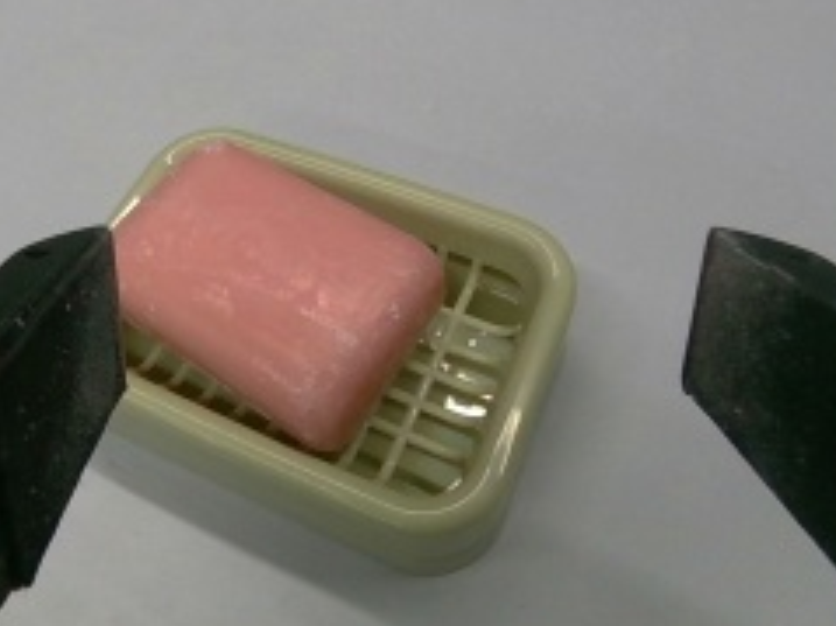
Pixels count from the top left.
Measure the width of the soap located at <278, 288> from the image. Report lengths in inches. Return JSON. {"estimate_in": 2.1}
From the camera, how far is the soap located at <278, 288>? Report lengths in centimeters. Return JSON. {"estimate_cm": 17.6}
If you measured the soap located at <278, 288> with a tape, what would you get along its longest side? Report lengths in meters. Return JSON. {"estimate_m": 0.079}
